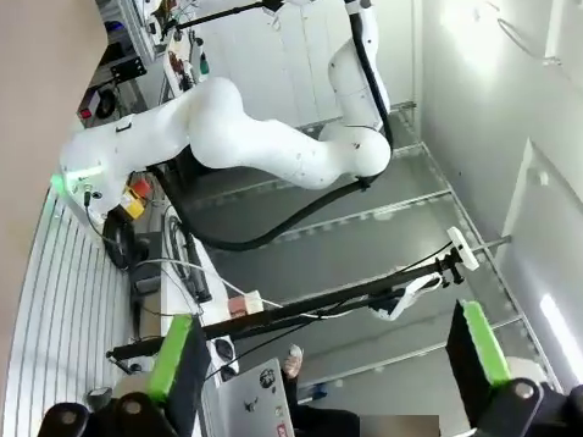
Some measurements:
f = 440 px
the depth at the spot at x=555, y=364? 2.485 m
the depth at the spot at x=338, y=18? 3.504 m
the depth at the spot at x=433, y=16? 3.265 m
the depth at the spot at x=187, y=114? 0.850 m
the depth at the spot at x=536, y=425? 0.086 m
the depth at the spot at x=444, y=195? 3.520 m
